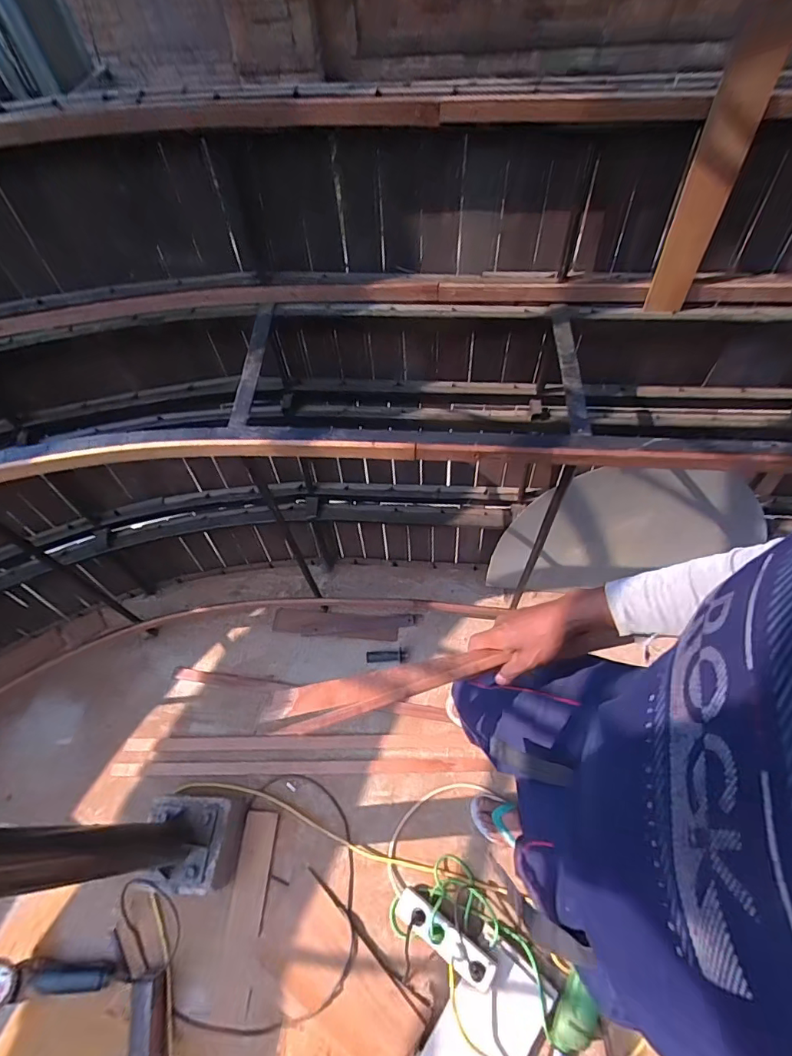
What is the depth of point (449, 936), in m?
1.03
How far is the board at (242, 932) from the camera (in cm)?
113.3
